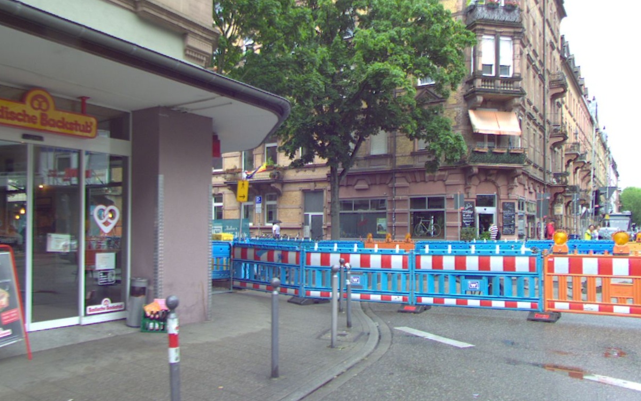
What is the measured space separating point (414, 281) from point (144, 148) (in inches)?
374

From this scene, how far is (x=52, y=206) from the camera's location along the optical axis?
38.3ft

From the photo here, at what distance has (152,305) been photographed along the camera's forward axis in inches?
265

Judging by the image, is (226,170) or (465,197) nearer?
(465,197)

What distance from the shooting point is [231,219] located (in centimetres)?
2886

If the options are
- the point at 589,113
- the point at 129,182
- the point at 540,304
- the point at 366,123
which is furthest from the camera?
the point at 589,113

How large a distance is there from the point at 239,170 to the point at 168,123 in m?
28.3

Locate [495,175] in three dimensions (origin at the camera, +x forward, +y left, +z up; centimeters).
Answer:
(2766, -874, 117)

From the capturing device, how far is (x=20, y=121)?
5.86 meters

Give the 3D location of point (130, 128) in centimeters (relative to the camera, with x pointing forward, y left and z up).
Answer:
(731, 268, 97)

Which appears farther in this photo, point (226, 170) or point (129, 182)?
point (226, 170)

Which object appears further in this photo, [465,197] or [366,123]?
[465,197]

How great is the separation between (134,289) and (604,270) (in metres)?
7.08

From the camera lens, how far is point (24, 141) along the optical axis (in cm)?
613

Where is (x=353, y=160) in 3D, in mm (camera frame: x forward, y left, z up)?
(25334, -1496, 1808)

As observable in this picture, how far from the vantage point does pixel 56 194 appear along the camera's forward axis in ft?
38.2

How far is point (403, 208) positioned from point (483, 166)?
4.56m

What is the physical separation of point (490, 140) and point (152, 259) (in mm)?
25083

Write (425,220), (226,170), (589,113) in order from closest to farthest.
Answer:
(425,220), (226,170), (589,113)

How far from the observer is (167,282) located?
7128mm

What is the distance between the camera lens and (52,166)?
11741 millimetres

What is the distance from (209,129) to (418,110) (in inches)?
626

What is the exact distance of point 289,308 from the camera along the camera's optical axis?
9365 millimetres
